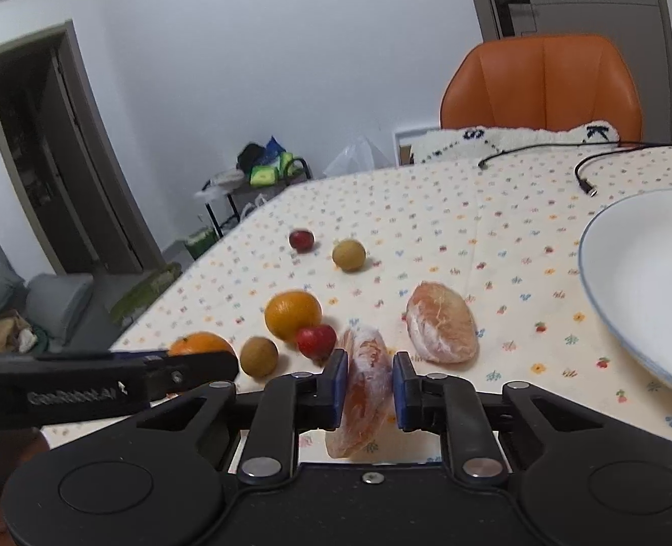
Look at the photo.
Distance of the peeled pink pomelo segment @ <362, 390> relative to the white round plate @ <630, 299>? Give it in mm. Return JSON. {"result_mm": 171}
Quick one: depth of the white round plate @ <630, 299>? Give it in mm. Return JSON. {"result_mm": 172}
what is distance of the peeled pink pomelo segment @ <362, 390> to the camera
Give it in mm. Return JSON. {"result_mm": 125}
Which lies at the greater depth: point <465, 510> or point <103, 363>? Return JSON. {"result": "point <103, 363>"}
Relative to the camera, is point <487, 260> farther off than point <576, 53>? Return JSON. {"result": false}
Depth to point <644, 307>, please. Give it in mm. Return JSON. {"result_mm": 165}
the depth at point <114, 123>? Give it in mm. Return JSON. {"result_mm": 2203}
